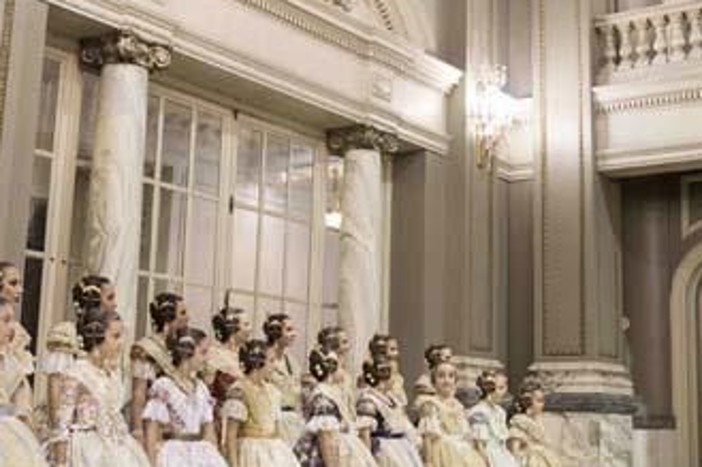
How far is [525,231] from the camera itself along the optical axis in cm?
1112

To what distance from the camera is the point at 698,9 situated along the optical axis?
1102cm

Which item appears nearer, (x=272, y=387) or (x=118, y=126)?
(x=272, y=387)

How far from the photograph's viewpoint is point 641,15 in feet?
36.9

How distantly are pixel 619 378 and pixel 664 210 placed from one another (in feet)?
7.01

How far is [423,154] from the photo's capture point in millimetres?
10344

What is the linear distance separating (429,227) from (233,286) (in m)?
2.18

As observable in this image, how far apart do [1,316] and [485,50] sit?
24.2 ft

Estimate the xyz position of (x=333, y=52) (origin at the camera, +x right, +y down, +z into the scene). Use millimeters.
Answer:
(-135, -1440, 9311)

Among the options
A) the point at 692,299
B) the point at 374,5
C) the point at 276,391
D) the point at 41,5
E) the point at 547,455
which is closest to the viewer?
the point at 276,391

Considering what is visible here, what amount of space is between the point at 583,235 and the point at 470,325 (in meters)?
1.48

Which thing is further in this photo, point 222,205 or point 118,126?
point 222,205

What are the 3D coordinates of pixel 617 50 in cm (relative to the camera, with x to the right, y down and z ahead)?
(259, -179, 1144)

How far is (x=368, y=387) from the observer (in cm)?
665

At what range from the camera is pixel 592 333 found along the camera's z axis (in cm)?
1075

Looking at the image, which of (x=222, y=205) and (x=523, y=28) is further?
(x=523, y=28)

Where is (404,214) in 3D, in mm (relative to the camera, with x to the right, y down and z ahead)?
(464, -172, 10292)

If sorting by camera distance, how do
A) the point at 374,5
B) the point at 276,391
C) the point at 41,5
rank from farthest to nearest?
the point at 374,5, the point at 41,5, the point at 276,391

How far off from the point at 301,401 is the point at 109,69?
254 cm

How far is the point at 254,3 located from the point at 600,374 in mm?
4689

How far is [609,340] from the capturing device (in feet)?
36.0

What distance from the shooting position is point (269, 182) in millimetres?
9298

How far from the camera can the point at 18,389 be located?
176 inches
